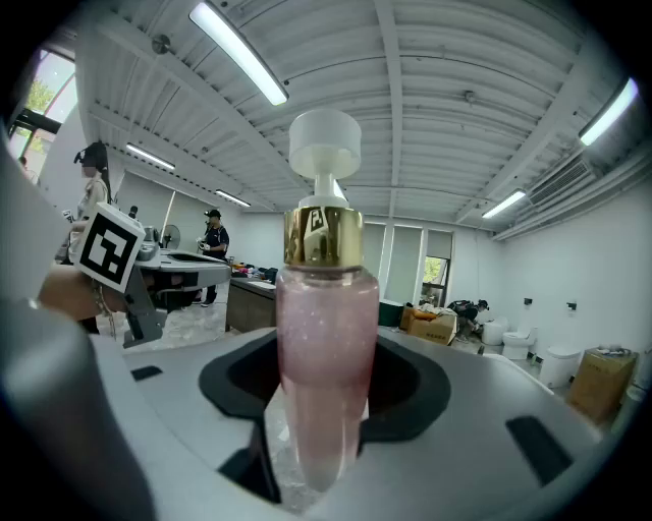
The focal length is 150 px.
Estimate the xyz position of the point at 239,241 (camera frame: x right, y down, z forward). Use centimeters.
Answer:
(-340.0, -56.2, 552.5)

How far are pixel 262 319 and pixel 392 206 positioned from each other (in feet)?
10.389

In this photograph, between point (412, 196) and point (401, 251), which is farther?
point (401, 251)

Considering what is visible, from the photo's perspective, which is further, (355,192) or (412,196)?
(355,192)

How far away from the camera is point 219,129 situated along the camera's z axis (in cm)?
163.4

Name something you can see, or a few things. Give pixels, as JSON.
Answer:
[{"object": "bottle", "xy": [319, 346]}]

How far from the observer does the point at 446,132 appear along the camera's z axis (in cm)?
120.7

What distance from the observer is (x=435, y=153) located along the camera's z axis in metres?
1.579

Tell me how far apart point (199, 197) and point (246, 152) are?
130.91 inches

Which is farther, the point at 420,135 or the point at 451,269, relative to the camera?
the point at 451,269

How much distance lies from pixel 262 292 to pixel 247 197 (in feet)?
12.362

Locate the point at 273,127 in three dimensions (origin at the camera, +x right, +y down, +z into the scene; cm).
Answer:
(-72.1, -172.8, 165.5)

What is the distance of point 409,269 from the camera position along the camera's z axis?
3.580 m

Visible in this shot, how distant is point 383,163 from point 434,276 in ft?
9.967

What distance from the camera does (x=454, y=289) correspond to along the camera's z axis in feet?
10.130

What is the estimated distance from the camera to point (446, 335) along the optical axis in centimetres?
207.0

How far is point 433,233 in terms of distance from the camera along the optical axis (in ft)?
11.424

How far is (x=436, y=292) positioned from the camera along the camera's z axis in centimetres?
342.4
